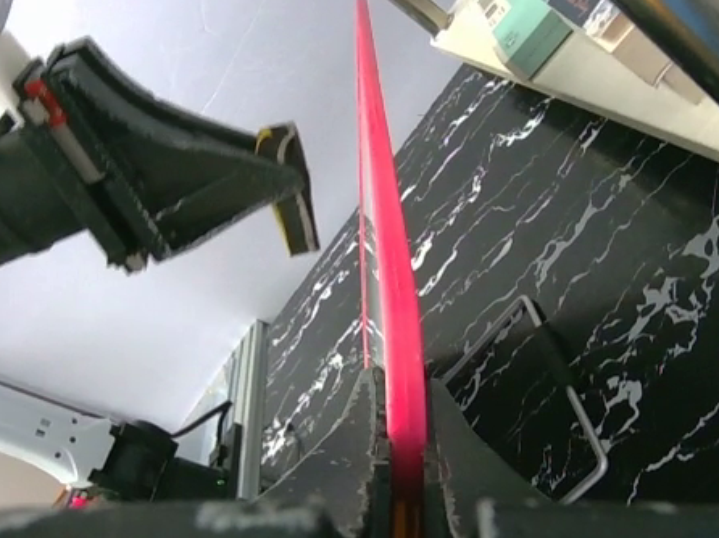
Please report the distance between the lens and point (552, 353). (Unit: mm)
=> 362 millimeters
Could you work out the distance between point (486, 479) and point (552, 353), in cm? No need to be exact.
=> 30 centimeters
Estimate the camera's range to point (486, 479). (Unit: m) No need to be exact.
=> 0.08 meters
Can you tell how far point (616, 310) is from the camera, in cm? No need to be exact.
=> 33 centimeters
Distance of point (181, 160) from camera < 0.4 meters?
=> Yes
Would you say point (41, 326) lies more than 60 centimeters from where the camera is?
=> Yes
